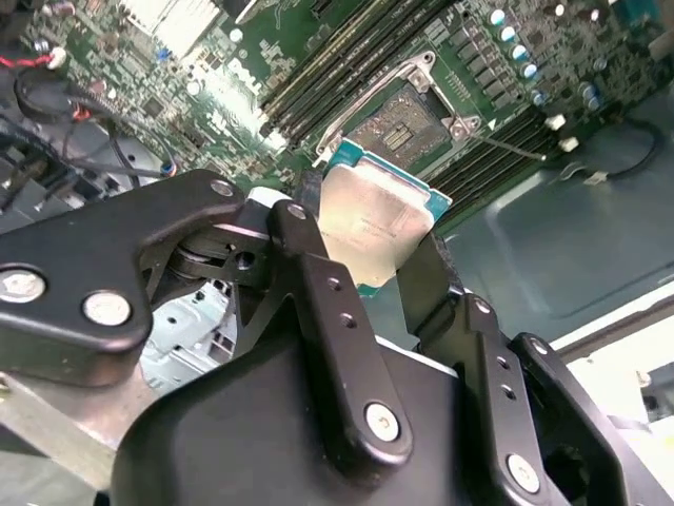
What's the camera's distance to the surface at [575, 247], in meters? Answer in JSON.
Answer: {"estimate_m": 0.248}
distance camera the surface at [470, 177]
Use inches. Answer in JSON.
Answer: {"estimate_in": 12.3}
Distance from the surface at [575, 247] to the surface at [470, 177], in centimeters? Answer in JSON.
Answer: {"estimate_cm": 9.4}
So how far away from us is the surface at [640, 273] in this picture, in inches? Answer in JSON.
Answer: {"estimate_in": 8.1}
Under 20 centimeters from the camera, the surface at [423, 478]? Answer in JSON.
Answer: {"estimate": true}
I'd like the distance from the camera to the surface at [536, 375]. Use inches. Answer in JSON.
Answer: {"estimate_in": 4.1}
